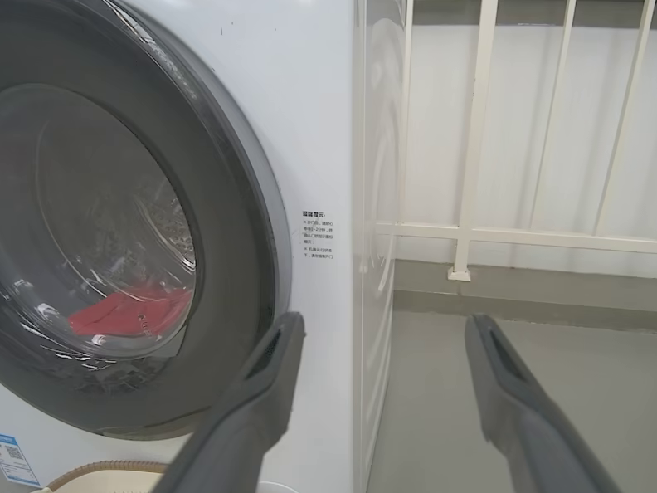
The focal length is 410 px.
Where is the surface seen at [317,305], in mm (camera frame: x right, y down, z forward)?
(-13, 62, 425)

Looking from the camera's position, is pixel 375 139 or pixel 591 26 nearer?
pixel 375 139

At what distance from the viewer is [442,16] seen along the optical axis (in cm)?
123.0

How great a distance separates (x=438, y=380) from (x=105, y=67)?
851 mm

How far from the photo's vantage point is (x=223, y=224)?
1.220ft

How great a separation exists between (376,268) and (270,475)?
12.25 inches

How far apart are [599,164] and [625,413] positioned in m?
0.792

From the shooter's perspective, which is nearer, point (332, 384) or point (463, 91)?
point (332, 384)

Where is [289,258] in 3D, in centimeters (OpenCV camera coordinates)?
(-3.9, 1.2, 41.1)

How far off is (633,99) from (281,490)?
132.9 cm

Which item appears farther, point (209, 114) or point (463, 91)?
point (463, 91)

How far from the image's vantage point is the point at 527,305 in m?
1.175

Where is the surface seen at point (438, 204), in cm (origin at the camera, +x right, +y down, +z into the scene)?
(37.0, -14.3, 137.2)

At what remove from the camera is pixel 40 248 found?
1.905 ft

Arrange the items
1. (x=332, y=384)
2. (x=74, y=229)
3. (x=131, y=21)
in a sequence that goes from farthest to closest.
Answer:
(x=74, y=229) → (x=332, y=384) → (x=131, y=21)

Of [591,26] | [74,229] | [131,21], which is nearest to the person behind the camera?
[131,21]

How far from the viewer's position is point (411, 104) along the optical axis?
1.312 meters

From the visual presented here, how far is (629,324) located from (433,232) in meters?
0.651

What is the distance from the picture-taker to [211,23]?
1.213 feet

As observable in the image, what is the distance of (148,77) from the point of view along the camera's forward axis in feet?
1.139

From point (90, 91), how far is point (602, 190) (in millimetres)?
1337

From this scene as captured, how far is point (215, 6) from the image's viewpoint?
36.5 centimetres

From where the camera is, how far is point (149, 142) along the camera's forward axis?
38.3 centimetres
